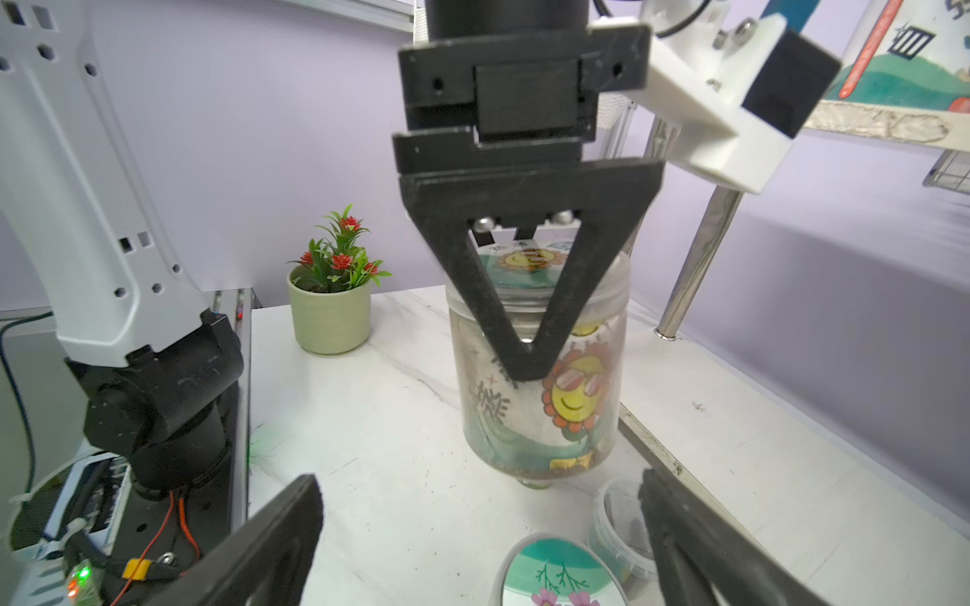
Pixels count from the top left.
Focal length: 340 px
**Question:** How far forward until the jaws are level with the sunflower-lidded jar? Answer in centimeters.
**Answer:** 4.2 centimeters

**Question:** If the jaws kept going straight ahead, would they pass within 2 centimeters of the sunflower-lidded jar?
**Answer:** No

